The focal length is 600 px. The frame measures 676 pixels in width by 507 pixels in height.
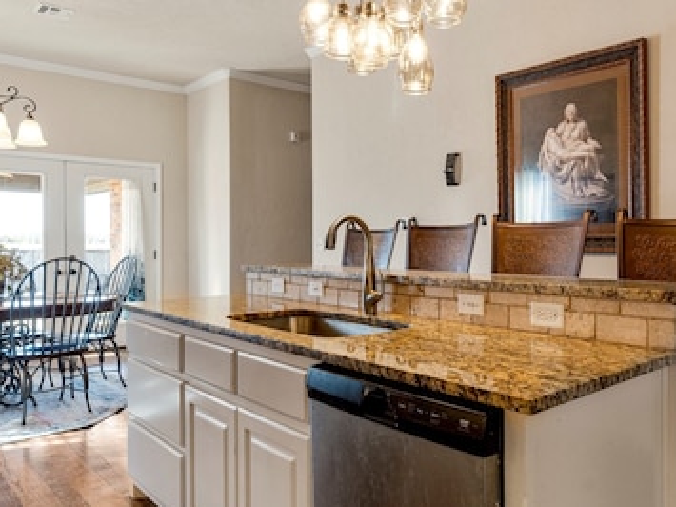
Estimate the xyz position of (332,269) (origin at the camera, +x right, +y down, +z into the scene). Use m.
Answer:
(-0.02, 0.07, 2.71)

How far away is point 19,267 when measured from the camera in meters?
4.52

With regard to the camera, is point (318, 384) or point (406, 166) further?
point (406, 166)

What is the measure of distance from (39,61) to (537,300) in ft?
19.7

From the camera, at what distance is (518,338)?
1.64 metres

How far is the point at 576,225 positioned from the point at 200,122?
5331 mm

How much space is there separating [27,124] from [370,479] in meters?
3.98

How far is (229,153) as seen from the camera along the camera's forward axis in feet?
21.1

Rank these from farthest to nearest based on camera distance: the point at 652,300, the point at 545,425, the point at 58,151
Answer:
1. the point at 58,151
2. the point at 652,300
3. the point at 545,425

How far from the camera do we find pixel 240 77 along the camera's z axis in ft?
21.2

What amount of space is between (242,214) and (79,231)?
160 cm

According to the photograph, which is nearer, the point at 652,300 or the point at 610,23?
the point at 652,300

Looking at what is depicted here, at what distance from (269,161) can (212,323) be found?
15.8 feet

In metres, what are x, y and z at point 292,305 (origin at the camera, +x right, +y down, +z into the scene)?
(-0.18, 0.22, 2.61)

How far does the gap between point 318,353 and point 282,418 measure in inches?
11.5

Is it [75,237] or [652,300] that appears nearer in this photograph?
[652,300]

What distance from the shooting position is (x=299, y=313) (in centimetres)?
246

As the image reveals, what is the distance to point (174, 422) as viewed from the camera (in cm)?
236

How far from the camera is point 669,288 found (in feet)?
4.73

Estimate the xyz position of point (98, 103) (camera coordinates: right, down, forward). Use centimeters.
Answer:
(-244, -155, 659)

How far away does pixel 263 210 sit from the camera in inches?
263

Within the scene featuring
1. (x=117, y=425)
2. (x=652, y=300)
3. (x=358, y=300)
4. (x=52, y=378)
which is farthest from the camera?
(x=52, y=378)

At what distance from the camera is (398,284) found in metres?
2.20
